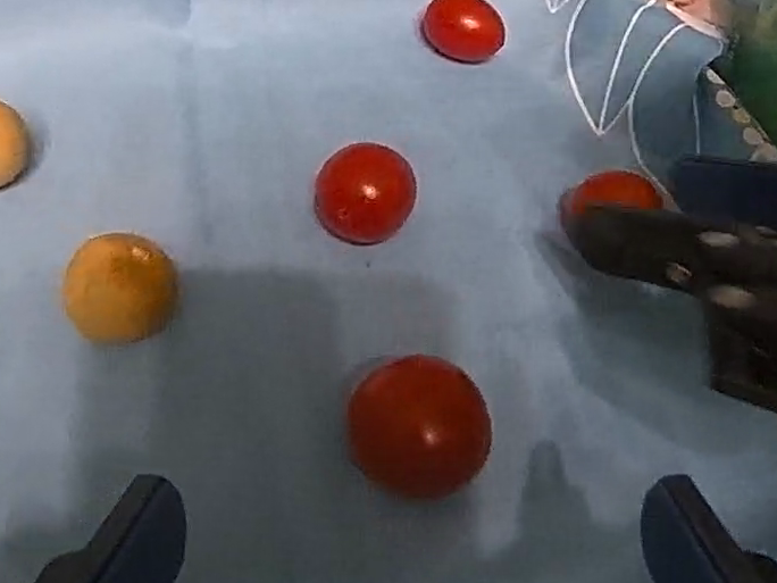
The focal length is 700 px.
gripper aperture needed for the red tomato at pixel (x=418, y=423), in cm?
Somewhere near 3.0 cm.

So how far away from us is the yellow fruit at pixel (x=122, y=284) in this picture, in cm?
Close to 14.4 cm.

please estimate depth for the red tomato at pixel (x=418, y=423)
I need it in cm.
That's 14.2 cm.

